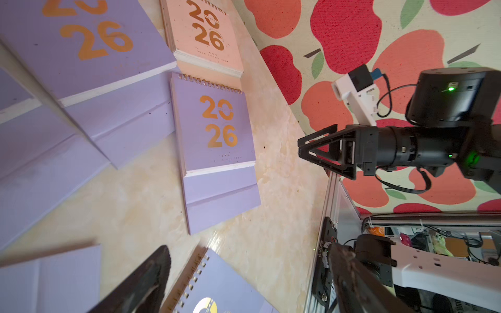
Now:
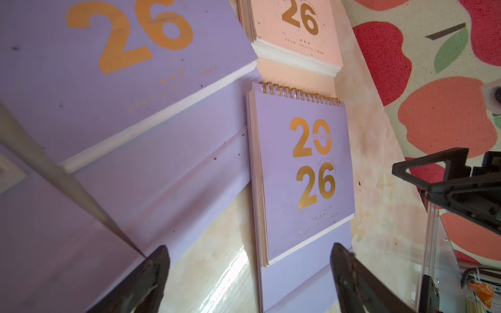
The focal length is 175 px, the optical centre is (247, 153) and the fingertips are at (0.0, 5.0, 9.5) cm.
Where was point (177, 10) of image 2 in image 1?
[123, 31]
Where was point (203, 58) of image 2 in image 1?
[140, 57]
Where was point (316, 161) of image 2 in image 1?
[221, 122]
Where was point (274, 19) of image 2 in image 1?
[189, 39]
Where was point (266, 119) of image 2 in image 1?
[182, 93]
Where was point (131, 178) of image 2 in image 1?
[97, 115]
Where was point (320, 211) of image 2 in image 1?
[225, 153]
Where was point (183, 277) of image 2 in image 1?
[132, 175]
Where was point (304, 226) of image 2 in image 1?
[212, 158]
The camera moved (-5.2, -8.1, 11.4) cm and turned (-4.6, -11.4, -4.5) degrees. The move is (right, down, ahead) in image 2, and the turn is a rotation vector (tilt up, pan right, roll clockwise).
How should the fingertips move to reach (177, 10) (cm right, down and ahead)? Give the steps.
Same point in image 1: (123, 31)
Lens distortion: small
Without the rotation = (123, 31) rotated by (4.6, 11.4, 4.5) degrees = (173, 16)
Shift in y = 16 − 10 = 6 px, too small to triangulate
Estimated depth ≈ 12.3 cm
Right of the camera ≈ -4.9 cm
Down from the camera ≈ -9.4 cm
From the fingertips = (right, down, depth) − fingertips = (-4.9, -9.4, 12.3) − (0.0, 5.0, 9.5) = (-4.9, -14.4, 2.8) cm
Between the fingers? no
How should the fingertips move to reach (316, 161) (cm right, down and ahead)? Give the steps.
Same point in image 1: (221, 122)
Lens distortion: small
Without the rotation = (221, 122) rotated by (4.6, 11.4, 4.5) degrees = (259, 107)
Shift in x = 259 − 316 = -57 px
Pixels from centre = 259 − 247 = 12 px
Depth = (focal length × move right − pixels from centre × move ahead) / shift = (175 × (-5.2) − 12 × 11.4) / (-57) = (-910 − 136.8) / (-57) = -1046.8 / (-57) = 18.4 cm
Right of the camera = (x − centre x) × depth / focal length = (316 − 247) × 18.4 / 175 = 7.3 cm
Down from the camera = (y − centre y) × depth / focal length = (161 − 153) × 18.4 / 175 = 0.8 cm
From the fingertips = (right, down, depth) − fingertips = (7.3, 0.8, 18.4) − (0.0, 5.0, 9.5) = (7.3, -4.2, 8.9) cm
Between the fingers? no
